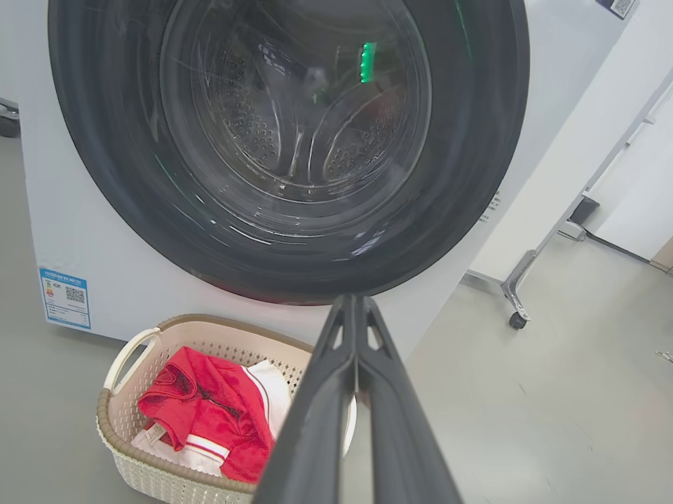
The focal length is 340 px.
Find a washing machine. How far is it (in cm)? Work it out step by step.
Position in the image: (350, 166)
Edge pixels: (26, 177), (526, 177)
Size in pixels = 526 - 26 = 500 px
Physical size ≈ 60.4 cm
Distance = focal length × physical size / size in pixels = 340 × 60.4 / 500 = 41.1 cm
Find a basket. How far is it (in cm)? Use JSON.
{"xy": [225, 338], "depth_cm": 51.9}
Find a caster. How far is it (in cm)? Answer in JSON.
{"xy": [7, 127], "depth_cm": 79.8}
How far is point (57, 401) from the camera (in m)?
0.434
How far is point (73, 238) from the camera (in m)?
0.435
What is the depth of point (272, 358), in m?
0.533
